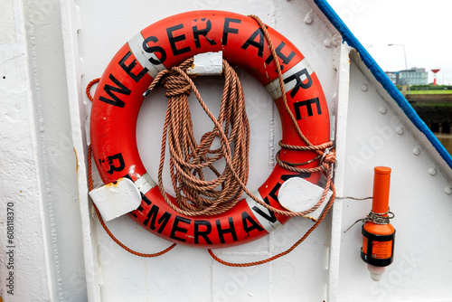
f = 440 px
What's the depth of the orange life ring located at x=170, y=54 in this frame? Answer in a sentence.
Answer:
The orange life ring located at x=170, y=54 appears at a camera distance of 1.3 meters.
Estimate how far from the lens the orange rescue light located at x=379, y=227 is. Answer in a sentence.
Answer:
From the lens, the orange rescue light located at x=379, y=227 is about 1.4 meters away.
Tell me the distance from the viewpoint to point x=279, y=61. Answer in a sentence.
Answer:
Point x=279, y=61 appears at a camera distance of 1.3 meters.
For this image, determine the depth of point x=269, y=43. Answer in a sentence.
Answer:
Point x=269, y=43 is at a depth of 1.3 meters.
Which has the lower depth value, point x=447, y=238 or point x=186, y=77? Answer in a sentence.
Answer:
Measured from the camera, the closer of point x=447, y=238 and point x=186, y=77 is point x=186, y=77.
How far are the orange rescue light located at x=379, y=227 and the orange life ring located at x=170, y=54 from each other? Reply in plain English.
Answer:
Straight-line distance, the orange rescue light located at x=379, y=227 to the orange life ring located at x=170, y=54: 0.8 meters.
